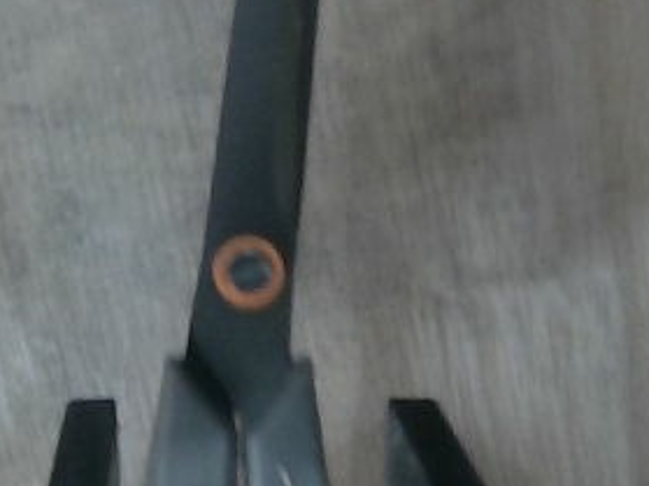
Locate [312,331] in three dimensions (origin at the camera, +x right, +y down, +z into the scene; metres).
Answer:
(-0.002, 0.016, 0.196)

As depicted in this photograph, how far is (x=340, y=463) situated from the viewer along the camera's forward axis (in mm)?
202

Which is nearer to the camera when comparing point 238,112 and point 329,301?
point 238,112

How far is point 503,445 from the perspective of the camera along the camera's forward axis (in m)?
0.205

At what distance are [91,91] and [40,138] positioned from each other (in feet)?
0.040

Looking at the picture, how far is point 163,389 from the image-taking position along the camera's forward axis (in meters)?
0.136

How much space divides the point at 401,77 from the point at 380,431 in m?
0.064

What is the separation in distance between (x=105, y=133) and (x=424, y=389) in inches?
2.88

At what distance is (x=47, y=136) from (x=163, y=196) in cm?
2.3

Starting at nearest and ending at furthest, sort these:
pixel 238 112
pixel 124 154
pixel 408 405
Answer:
pixel 238 112 < pixel 408 405 < pixel 124 154

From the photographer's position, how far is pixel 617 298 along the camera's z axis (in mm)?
202

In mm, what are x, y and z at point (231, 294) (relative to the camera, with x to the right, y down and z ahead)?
(-11, 6, 130)

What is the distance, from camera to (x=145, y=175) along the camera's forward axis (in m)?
0.188

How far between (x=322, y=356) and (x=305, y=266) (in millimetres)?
17

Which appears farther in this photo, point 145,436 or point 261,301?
point 145,436

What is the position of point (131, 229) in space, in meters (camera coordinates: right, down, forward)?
(-0.034, -0.002, 0.190)

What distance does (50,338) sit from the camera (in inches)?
7.56

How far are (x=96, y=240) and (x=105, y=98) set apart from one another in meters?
0.025

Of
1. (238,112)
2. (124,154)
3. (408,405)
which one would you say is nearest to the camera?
(238,112)

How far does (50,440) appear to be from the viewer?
19.5cm

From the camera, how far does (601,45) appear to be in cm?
19.3

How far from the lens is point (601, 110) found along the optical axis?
0.639ft

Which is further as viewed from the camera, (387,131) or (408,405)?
(387,131)
